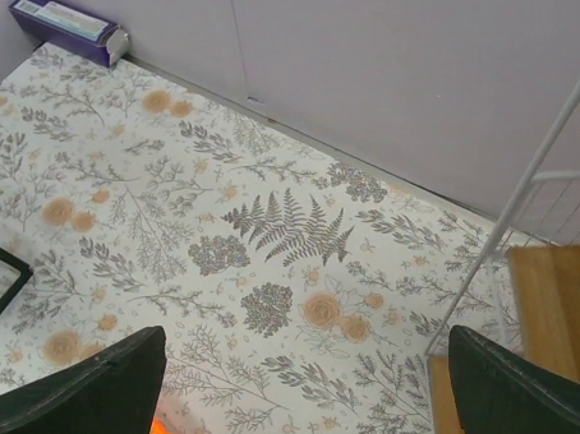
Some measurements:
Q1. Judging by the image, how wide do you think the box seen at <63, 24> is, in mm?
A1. 60 millimetres.

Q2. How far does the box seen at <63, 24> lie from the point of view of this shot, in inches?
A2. 27.4 inches.

